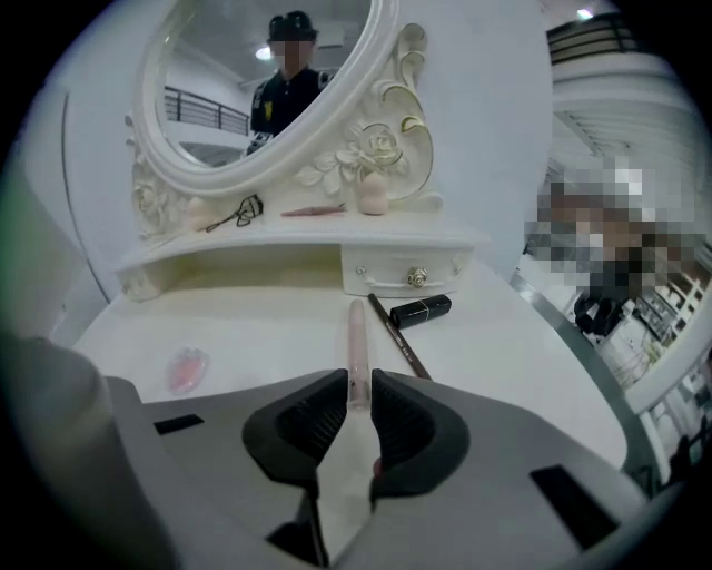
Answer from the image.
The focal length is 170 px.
- Determine whether the thin brown pencil at pixel column 398, row 335 is positioned farther from the camera than pixel column 491, row 169. Write 1 for yes and 0 for no.
- 0
- What distance is there between the pink tube at pixel column 356, row 335 and the thin brown pencil at pixel column 398, row 335?
- 4.4 centimetres
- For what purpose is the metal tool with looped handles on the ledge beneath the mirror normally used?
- It appears to be an eyelash curler, which is normally used to curl the eyelashes.
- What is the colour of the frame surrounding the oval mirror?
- The frame surrounding the mirror is mainly white.
- the depth at the black lipstick at pixel column 421, row 311?
- 17.2 centimetres
- How far from the black lipstick at pixel column 421, row 311 is pixel column 313, row 325?
- 11.9 centimetres
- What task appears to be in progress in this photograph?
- Handling cosmetic items on a dressing table.
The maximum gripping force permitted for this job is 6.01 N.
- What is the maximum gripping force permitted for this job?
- The maximum permitted gripping force is 6.01 N.
